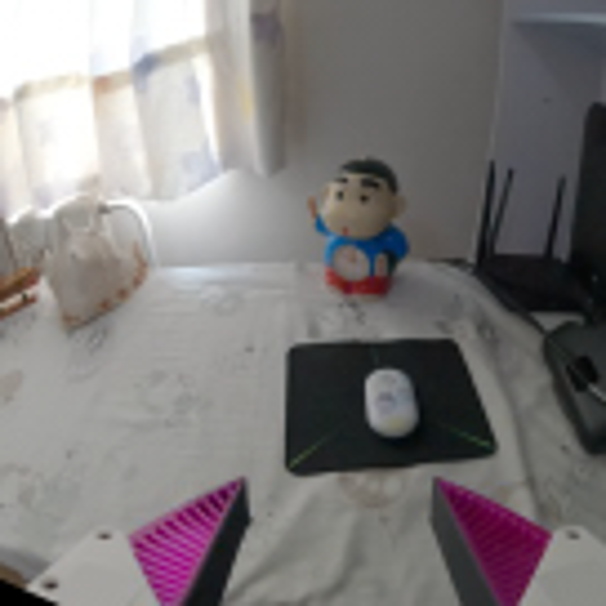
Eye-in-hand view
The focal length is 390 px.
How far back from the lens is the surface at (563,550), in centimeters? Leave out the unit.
7.3
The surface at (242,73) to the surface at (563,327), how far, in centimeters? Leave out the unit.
74.9
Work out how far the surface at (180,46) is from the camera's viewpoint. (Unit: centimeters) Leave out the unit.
61.6
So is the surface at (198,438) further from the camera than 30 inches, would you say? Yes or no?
No.
